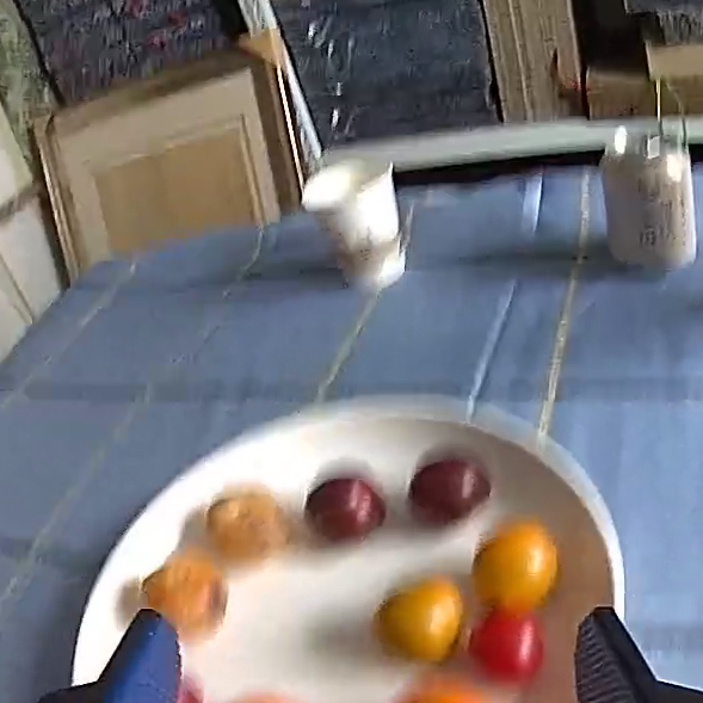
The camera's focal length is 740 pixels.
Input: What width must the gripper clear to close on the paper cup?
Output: 5.9 cm
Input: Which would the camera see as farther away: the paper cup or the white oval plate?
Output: The paper cup
